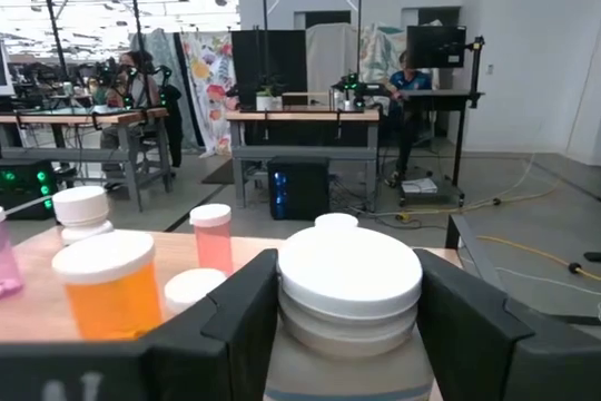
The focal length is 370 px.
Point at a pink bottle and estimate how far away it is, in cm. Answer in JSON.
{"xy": [210, 216], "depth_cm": 24.4}
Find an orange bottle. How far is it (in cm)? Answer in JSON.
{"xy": [105, 267], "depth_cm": 17.1}
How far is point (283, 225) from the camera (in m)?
2.639
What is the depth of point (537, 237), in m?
2.369
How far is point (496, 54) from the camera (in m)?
4.223
